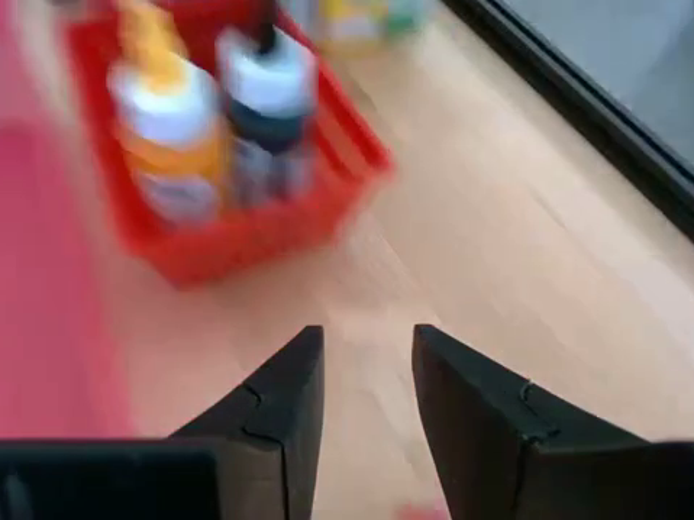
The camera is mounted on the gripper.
Q1. Judged from the camera's view, is the sentence 'the pointed yellow nozzle is not on the gripper's left' false or true?
A1. False.

Q2. For the pointed yellow nozzle to switch to the other side of the gripper, must it move left or right in the camera's view?
A2. Right.

Q3. After spinning the image half a turn, is the small bottle at (171, 129) on the right-hand side?
A3. Yes.

Q4. Which way, left or right, is the correct direction to pan the camera to centre the small bottle at (171, 129)?
A4. Left.

